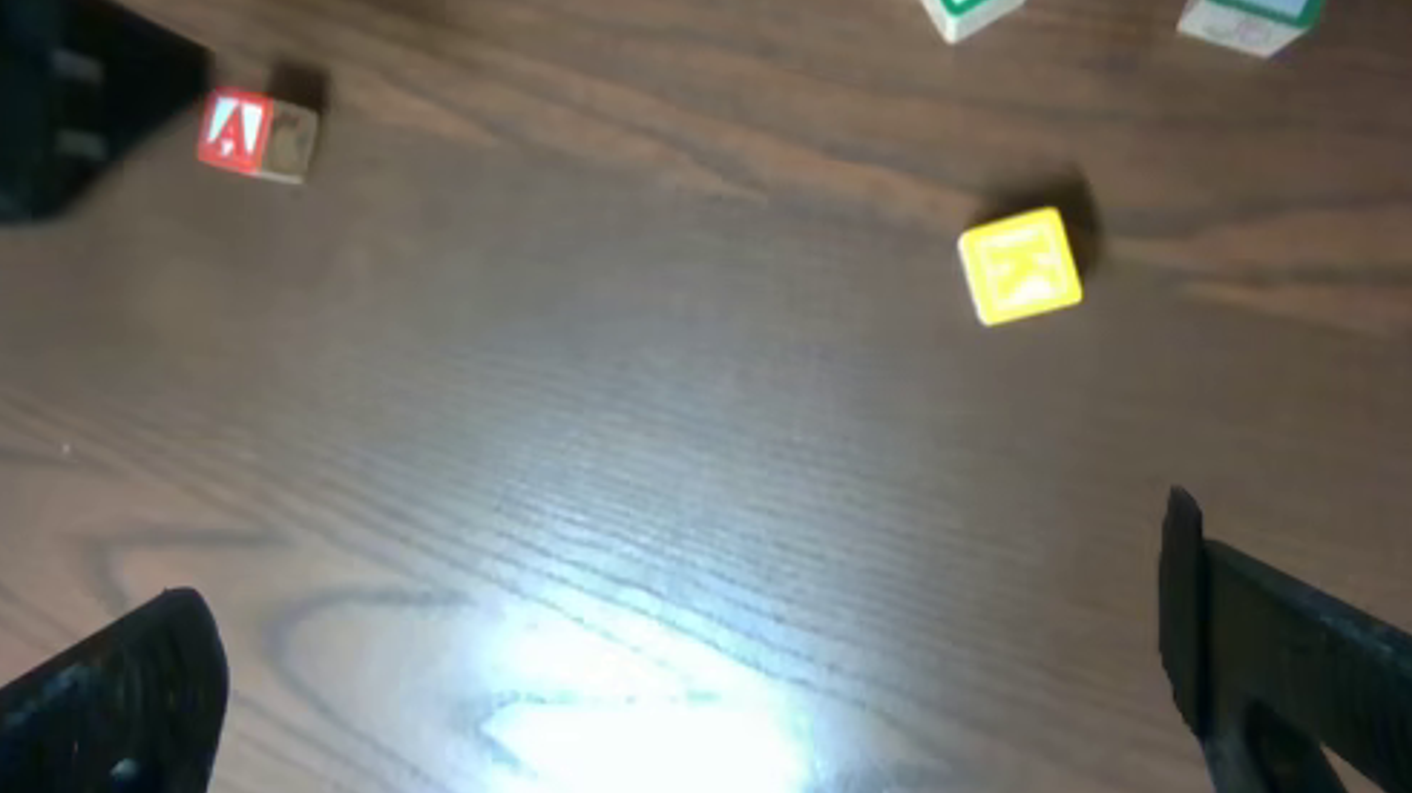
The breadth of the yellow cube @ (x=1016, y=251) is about 31 mm.
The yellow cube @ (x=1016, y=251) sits 288 mm from the camera.
